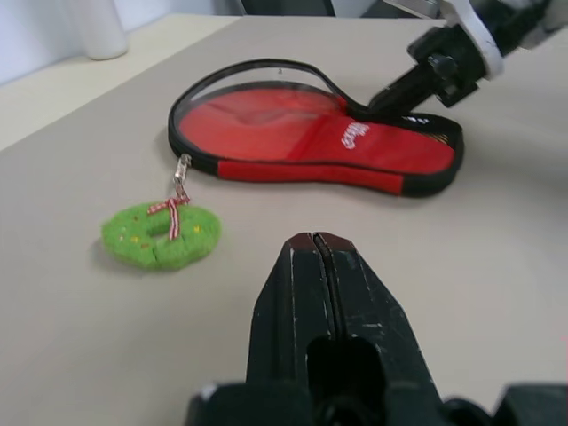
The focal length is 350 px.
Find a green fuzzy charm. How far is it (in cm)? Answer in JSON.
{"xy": [160, 235], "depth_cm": 23.1}
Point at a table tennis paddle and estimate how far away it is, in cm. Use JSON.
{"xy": [257, 121], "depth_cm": 33.0}
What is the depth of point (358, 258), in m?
0.076
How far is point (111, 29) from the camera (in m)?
0.556
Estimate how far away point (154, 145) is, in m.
0.322
